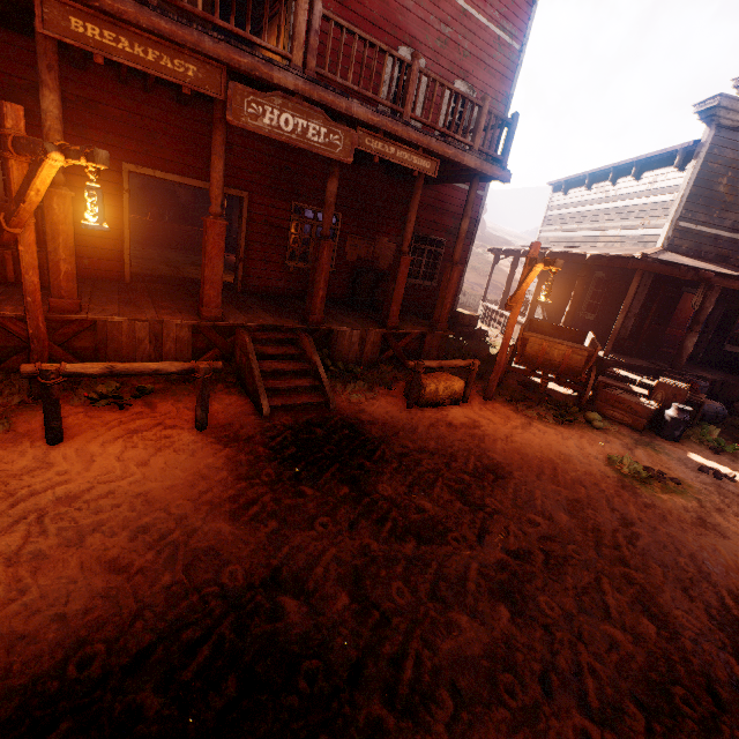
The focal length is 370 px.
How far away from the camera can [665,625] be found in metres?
3.39

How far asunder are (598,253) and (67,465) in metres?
12.5

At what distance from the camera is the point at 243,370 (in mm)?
6328

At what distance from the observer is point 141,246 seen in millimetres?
14359

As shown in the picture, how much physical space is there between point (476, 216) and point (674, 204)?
566 cm

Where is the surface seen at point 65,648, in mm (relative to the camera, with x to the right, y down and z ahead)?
(-1925, 1764, 2338)

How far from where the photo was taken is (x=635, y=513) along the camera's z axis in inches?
199

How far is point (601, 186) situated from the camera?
47.3 feet

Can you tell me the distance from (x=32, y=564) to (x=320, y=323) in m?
5.63

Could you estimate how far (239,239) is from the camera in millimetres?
8820

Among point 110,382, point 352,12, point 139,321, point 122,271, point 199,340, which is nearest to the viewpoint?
point 110,382

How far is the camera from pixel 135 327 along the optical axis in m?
5.77

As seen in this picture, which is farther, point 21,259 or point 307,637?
point 21,259

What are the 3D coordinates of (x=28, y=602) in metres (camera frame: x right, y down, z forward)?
(-2.34, 1.60, 2.54)

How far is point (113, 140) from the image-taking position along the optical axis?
700 centimetres

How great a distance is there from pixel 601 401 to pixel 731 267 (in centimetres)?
650

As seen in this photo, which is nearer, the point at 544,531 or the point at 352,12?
the point at 544,531

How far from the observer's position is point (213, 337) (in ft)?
21.5

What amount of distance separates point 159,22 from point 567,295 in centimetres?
1542

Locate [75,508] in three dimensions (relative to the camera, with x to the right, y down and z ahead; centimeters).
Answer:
(-267, 126, 335)

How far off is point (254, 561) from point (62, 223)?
16.8 ft

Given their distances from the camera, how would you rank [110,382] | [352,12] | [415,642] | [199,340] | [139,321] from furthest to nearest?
[352,12] > [199,340] > [139,321] > [110,382] > [415,642]

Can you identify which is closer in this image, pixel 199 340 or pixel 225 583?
pixel 225 583
